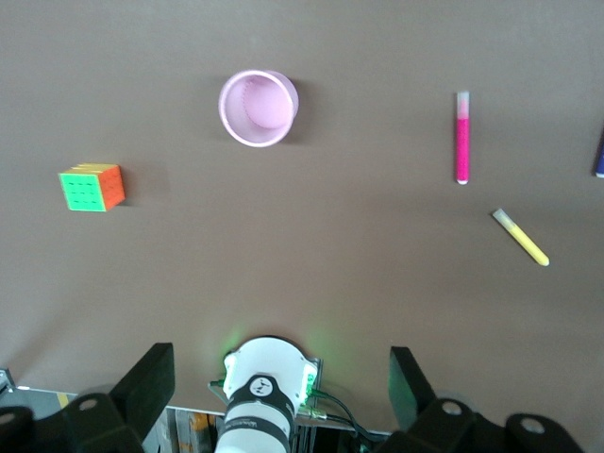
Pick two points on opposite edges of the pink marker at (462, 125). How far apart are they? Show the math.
Actual span ~ 13.1 cm
Opposite edges: (462, 184), (463, 92)
Span in pixels = sqrt((463 - 462)**2 + (184 - 92)**2) = 92 px
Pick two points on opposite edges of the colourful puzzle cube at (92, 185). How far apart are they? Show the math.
Actual span ~ 7.6 cm
Opposite edges: (92, 163), (92, 210)
Span in pixels = 210 - 163 = 47 px
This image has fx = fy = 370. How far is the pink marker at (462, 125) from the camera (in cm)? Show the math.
Depth = focal length * actual span / span in pixels = 370 * 13.1 / 92 = 52.7 cm
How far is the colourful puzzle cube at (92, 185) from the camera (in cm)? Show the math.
Depth = focal length * actual span / span in pixels = 370 * 7.6 / 47 = 59.8 cm
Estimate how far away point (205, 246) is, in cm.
64.4
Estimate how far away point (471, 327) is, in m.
0.671
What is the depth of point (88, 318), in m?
0.741
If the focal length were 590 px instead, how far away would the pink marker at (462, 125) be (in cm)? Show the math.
Depth = focal length * actual span / span in pixels = 590 * 13.1 / 92 = 84.0 cm
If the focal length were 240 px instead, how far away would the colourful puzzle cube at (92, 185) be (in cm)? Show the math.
Depth = focal length * actual span / span in pixels = 240 * 7.6 / 47 = 38.8 cm
